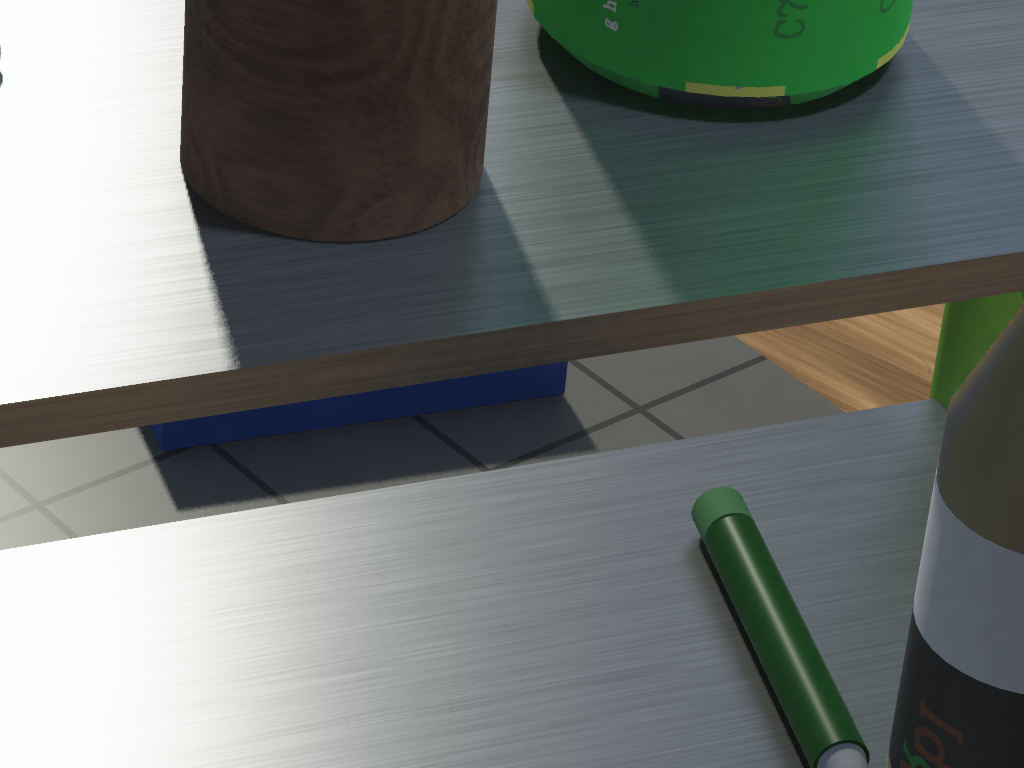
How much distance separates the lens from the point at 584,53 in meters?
0.707

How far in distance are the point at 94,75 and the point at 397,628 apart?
0.695 feet

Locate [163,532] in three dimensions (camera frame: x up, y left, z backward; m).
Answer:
(-0.035, 0.082, -0.895)

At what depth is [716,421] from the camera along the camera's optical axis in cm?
96.7

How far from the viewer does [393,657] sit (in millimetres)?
863

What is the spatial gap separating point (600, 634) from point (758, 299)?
0.760ft

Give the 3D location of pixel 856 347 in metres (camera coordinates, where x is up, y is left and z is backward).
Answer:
(0.010, -0.091, -1.005)

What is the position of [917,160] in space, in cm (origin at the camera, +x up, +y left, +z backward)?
(4.1, -7.4, -69.7)

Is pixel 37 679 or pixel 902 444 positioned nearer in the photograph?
pixel 37 679

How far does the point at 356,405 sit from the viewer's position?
0.949 metres

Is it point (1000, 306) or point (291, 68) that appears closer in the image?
point (291, 68)

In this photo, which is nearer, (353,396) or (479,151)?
(479,151)

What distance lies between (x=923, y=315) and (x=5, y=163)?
403 mm

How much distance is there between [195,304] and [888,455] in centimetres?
34.2

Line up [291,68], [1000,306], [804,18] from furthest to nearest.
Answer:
[1000,306] > [804,18] > [291,68]

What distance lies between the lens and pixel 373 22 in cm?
63.4

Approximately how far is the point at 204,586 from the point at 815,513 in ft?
0.498

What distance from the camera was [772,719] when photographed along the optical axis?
855 mm

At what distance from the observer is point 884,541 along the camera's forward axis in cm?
91.5

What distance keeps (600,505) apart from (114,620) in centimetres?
12.6

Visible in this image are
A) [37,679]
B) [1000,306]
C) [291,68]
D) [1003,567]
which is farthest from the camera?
[1000,306]

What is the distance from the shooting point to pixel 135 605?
2.858 feet

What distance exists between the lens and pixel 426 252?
65.8cm
